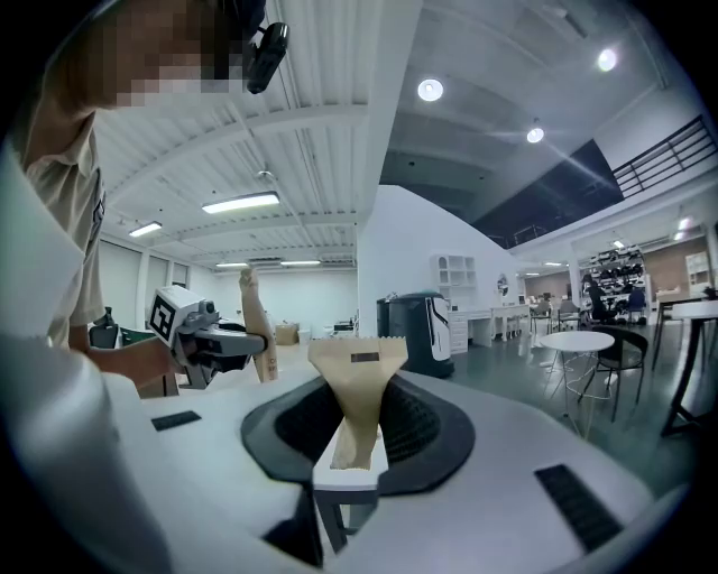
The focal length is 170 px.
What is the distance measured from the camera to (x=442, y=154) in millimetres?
4781

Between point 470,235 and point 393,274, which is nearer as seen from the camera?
point 393,274

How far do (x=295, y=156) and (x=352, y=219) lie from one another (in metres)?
1.51

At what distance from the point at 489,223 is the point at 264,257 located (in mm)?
9419

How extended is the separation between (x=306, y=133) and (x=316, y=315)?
209.59 inches

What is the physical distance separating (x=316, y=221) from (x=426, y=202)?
2.59 metres

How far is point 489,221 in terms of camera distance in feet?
21.50

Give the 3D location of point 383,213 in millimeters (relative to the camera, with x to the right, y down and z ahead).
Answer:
(462, -1512, 3358)

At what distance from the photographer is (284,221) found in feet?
9.46

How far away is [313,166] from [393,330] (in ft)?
7.55

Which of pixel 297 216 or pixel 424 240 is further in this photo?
pixel 424 240

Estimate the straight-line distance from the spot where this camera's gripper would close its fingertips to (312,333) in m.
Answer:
6.15

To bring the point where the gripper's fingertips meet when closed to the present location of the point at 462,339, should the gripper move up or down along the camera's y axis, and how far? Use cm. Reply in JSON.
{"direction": "down", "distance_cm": 91.2}

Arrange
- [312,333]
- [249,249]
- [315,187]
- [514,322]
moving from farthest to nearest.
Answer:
[312,333] > [249,249] > [514,322] > [315,187]

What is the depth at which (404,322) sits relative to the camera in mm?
1905

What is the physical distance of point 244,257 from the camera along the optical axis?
461.1cm

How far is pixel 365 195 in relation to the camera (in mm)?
2051

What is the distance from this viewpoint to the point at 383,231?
329.2 cm

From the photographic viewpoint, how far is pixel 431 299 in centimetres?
195.8

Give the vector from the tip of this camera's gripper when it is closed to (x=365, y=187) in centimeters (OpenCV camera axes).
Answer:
(5.7, -124.6, 178.0)

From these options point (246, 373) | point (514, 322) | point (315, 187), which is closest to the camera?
point (315, 187)

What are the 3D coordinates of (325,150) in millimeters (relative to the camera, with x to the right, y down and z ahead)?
(-389, -1498, 1563)

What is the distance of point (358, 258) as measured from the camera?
247.3 centimetres

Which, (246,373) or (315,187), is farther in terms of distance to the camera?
(246,373)

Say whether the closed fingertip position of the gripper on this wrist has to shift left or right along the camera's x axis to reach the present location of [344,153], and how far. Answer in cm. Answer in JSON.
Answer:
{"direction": "left", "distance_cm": 17.4}

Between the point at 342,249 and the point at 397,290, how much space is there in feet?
7.11

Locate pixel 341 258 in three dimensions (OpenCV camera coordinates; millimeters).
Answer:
(-667, -943, 5736)
